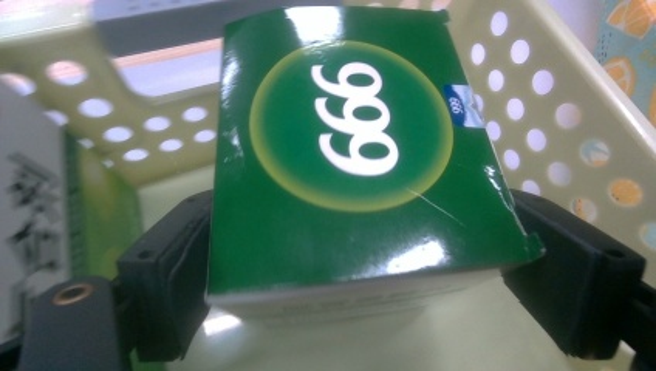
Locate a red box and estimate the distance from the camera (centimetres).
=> No red box in view
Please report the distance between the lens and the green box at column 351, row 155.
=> 7.4 centimetres
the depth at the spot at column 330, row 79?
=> 8.1 centimetres
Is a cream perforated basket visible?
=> Yes
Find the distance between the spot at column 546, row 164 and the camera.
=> 12.6 centimetres
